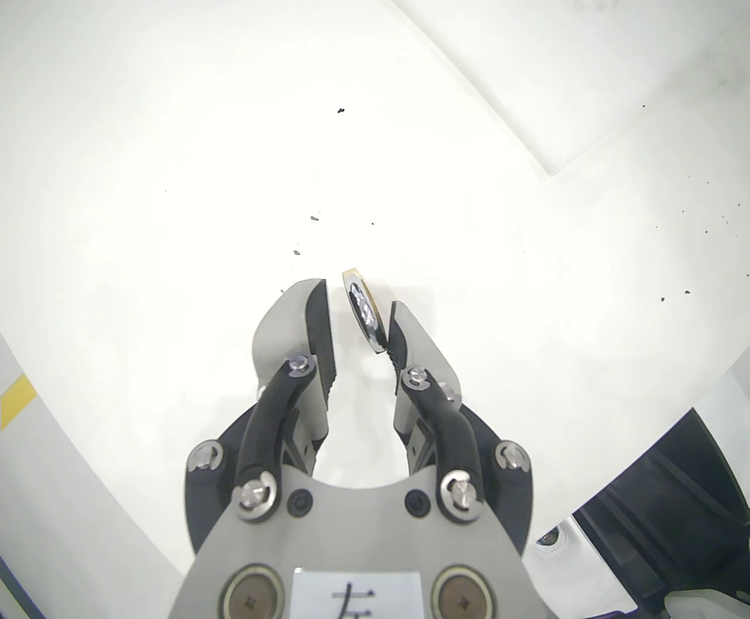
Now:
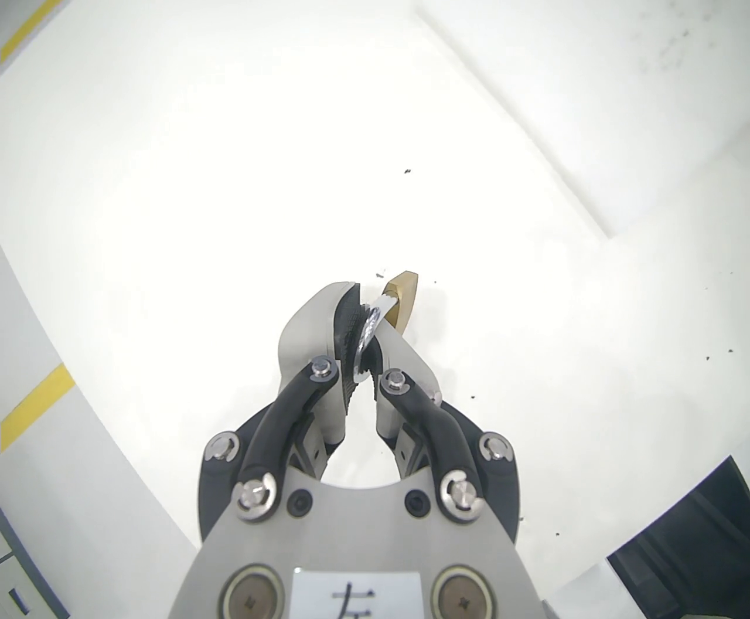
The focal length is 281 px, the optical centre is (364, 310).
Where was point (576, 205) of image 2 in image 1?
[515, 142]
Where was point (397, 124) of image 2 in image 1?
[329, 63]
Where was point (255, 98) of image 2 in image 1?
[186, 44]
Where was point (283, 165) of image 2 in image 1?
[213, 108]
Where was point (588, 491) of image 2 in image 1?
[544, 443]
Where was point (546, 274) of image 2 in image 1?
[487, 213]
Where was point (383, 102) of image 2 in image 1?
[315, 42]
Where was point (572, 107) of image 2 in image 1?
[508, 45]
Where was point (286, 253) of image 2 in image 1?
[216, 198]
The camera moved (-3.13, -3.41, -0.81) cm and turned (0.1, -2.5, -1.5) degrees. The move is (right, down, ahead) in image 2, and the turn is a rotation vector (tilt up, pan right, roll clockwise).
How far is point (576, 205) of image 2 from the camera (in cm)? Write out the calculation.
In image 1: (515, 142)
Lens distortion: too large to triangulate
Estimated depth ~ 17.1 cm
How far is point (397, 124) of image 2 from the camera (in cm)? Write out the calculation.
In image 1: (329, 63)
Lens distortion: too large to triangulate
Estimated depth ~ 17.5 cm
